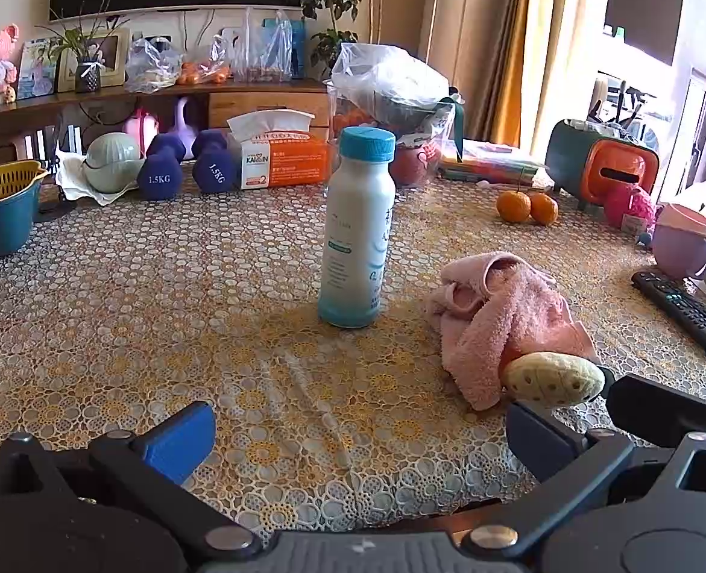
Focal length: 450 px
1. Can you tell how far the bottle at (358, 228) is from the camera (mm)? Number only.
326
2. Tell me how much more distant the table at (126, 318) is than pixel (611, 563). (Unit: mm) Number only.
304
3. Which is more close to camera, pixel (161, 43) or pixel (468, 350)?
pixel (468, 350)
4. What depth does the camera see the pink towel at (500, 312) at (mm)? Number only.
296
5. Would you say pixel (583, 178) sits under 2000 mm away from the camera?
Yes.
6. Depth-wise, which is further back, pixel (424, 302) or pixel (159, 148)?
pixel (159, 148)
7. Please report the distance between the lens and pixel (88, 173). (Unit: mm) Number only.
544
